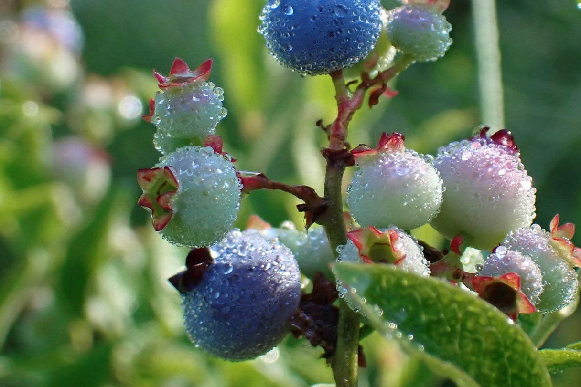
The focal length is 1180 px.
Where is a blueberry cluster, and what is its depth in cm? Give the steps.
Position in the image: (375, 192)
Opposite edges: (156, 146), (570, 226)
Span in pixels = √((570 − 156)² + (226 − 146)²) = 422 px
Real span ≈ 3.1 cm
Distance = focal length × real span / span in pixels = 1180 × 3.1 / 422 = 8.7 cm
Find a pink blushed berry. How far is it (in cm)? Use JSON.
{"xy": [484, 190], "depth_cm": 8.8}
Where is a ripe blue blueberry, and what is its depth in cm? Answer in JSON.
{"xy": [240, 296], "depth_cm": 8.9}
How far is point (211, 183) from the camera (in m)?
0.08
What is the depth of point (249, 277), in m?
0.09
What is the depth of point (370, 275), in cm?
7.3
